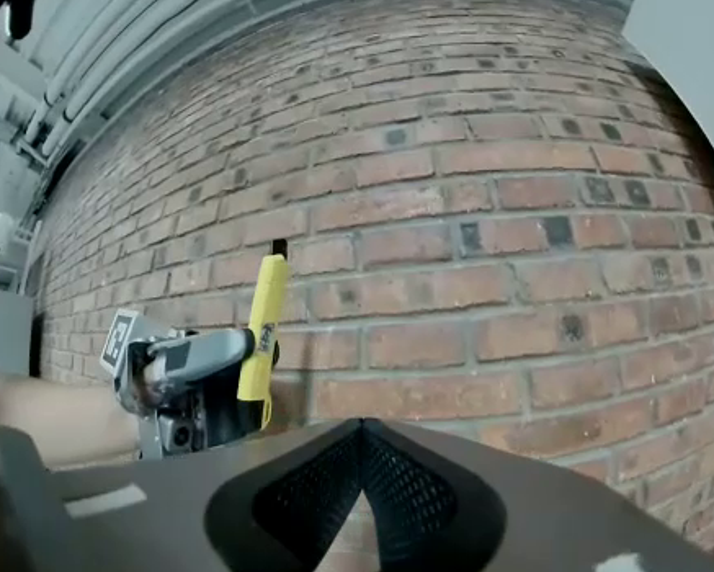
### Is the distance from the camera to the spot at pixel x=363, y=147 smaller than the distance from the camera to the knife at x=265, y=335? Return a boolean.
false

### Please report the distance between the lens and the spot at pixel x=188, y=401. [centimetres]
Roughly 19.8 centimetres from the viewpoint.

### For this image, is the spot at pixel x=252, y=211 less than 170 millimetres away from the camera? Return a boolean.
false

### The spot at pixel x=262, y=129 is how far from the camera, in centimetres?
42.6 centimetres or so.

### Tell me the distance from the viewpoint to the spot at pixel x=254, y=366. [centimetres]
About 18.4 centimetres from the camera.

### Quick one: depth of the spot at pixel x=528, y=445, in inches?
The depth is 7.9 inches.

